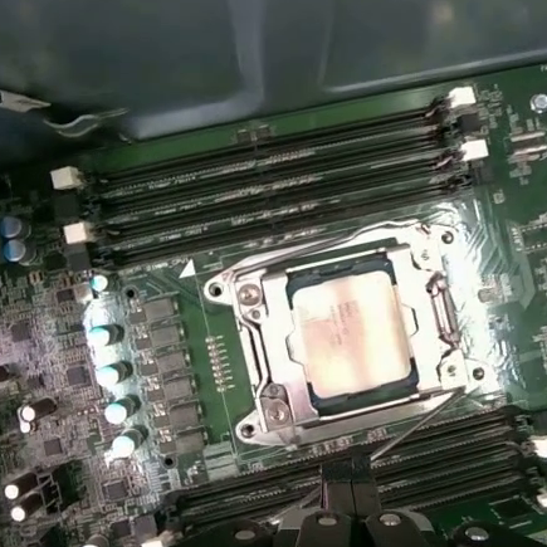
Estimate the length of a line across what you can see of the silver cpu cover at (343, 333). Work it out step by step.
Actual size ≈ 8.3 cm
Opposite edges: (245, 356), (453, 308)
Size in the image = √((453 - 245)² + (356 - 308)²) = 213 px
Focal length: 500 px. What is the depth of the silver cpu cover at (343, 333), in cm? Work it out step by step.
Distance from the camera = focal length × actual size / size in the image = 500 × 8.3 / 213 = 19.5 cm
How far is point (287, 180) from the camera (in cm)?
19.6
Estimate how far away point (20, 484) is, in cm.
17.7
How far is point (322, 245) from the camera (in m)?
0.20
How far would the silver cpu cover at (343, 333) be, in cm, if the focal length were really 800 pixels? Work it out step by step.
Distance from the camera = focal length × actual size / size in the image = 800 × 8.3 / 213 = 31.2 cm
